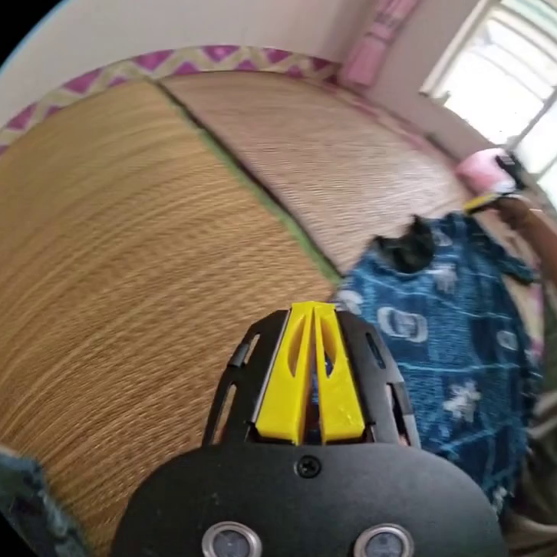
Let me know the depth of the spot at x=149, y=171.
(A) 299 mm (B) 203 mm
A

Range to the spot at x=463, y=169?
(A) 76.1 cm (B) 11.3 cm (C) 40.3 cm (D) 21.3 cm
A

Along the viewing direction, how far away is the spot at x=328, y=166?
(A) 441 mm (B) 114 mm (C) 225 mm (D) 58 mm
A

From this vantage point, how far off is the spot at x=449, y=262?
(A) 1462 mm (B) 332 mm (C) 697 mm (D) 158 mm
B

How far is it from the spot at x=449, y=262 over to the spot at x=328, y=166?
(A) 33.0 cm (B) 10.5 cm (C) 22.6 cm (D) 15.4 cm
A

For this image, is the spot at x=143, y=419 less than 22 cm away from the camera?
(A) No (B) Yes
B

